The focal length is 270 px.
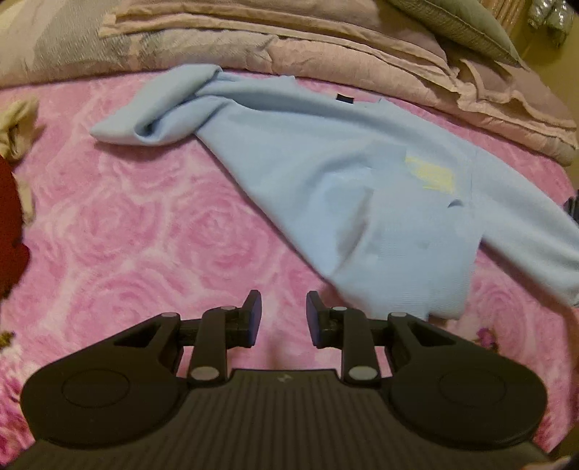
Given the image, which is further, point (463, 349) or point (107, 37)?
point (107, 37)

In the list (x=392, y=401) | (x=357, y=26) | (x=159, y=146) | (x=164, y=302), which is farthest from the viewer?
(x=357, y=26)

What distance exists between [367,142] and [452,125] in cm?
27.6

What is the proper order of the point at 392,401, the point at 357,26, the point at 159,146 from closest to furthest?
1. the point at 392,401
2. the point at 159,146
3. the point at 357,26

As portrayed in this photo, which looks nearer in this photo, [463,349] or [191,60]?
[463,349]

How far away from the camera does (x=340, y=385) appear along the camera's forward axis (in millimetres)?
56

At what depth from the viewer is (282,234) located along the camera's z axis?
0.29 m

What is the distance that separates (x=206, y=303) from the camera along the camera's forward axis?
9.29 inches

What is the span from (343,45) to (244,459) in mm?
552

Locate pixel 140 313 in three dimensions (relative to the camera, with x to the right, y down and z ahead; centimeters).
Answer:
(-13.5, 7.8, 21.9)

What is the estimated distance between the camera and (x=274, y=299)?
248 mm

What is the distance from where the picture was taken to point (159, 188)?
29.4cm

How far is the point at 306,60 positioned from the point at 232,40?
141mm

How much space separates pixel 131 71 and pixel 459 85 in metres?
0.69

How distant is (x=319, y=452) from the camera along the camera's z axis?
0.04m

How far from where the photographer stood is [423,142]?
0.39 metres

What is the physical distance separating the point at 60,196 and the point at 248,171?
262 millimetres

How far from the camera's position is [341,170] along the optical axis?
34.7cm

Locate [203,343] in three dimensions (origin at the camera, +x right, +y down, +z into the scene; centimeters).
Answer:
(-2.4, 3.4, 7.4)

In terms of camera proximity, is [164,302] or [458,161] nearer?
[164,302]

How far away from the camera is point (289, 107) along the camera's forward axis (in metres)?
0.38

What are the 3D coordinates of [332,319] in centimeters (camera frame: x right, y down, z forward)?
(1.9, 3.5, 10.0)

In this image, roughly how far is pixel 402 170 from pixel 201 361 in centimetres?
38.1
